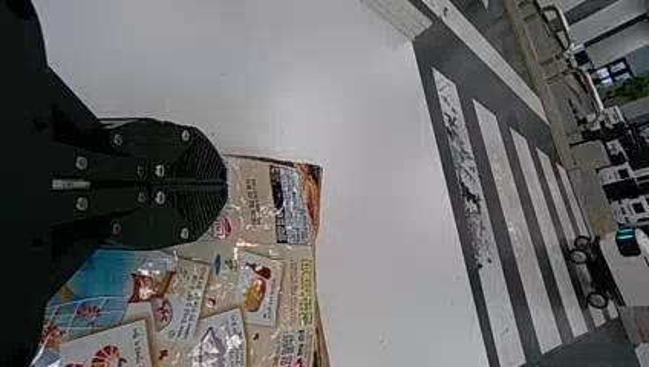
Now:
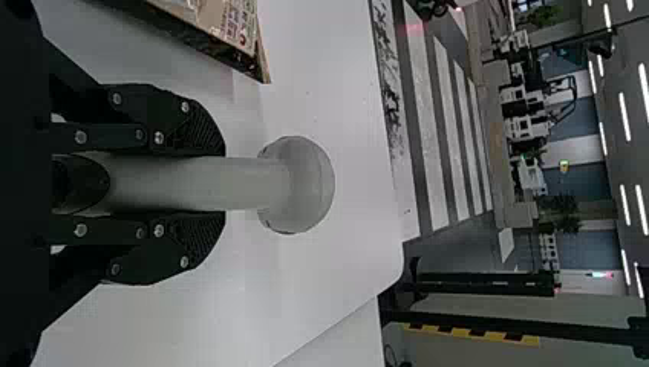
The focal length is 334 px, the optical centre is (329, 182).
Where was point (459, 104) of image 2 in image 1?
[551, 193]
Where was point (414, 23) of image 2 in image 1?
[487, 120]
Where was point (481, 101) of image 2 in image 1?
[576, 186]
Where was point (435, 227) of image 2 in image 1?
[544, 349]
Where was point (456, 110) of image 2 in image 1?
[548, 201]
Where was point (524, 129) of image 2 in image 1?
[640, 212]
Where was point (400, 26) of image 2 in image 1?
[473, 127]
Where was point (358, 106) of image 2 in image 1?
[444, 316]
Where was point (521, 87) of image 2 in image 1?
[625, 166]
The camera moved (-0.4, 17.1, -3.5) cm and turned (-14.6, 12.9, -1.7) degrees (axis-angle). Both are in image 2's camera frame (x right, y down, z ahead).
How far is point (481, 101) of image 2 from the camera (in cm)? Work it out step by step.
Same point in image 1: (576, 186)
Lens distortion: small
Corrected for the turn = (576, 186) rotated by (14.6, -12.9, 1.7) degrees = (480, 110)
Shift in y = 110 − 101 = 9 px, too small to triangulate
Depth by eye ≈ 608.2 cm
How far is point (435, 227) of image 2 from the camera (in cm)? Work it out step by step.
Same point in image 1: (544, 349)
Lens distortion: small
Corrected for the turn = (544, 349) rotated by (14.6, -12.9, 1.7) degrees = (434, 246)
Shift in y = 246 − 227 = 19 px
Pixels from centre = 246 − 182 = 64 px
Depth = (focal length × move down − pixels from centre × move ahead) ÷ shift = (334 × 17.1 − 64 × (-3.5)) ÷ 19 = (5711.4 − (-224)) ÷ 19 = 5935.4 ÷ 19 = 312.4 cm
